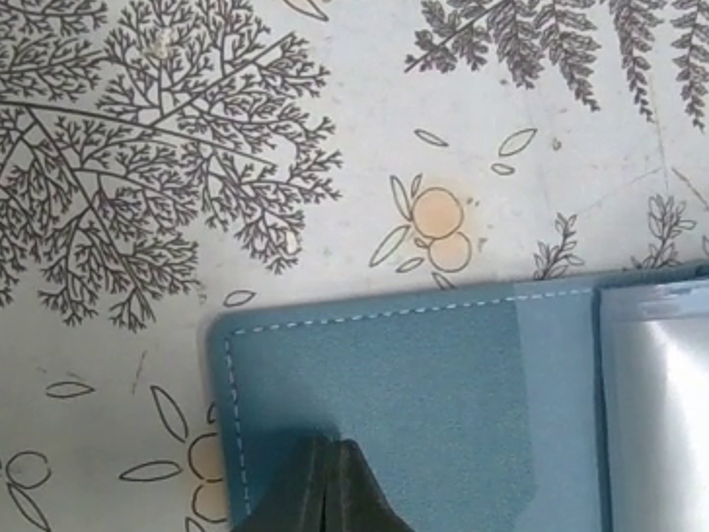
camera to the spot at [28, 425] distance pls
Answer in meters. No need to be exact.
0.14 meters
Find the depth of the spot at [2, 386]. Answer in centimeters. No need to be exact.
14 centimeters
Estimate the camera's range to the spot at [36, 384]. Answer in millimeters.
138 millimeters
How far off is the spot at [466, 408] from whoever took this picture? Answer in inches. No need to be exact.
6 inches
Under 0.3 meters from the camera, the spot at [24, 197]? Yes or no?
Yes
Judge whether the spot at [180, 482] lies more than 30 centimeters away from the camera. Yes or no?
No
